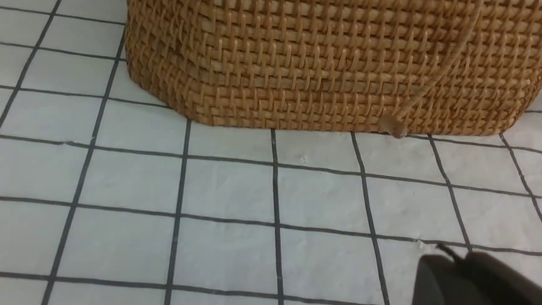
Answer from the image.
closer to camera (point (x=12, y=275) vs point (x=405, y=266)) = Point (x=12, y=275)
foreground pick, point (x=452, y=118) vs point (x=352, y=287) = Point (x=352, y=287)
real distance point (x=446, y=72) to point (x=352, y=287) = 0.124 metres
point (x=320, y=218) distance from viewpoint = 0.279 metres
Distance (point (x=12, y=275), point (x=405, y=266)) = 0.172 metres
camera range to point (x=446, y=72) = 0.300 metres
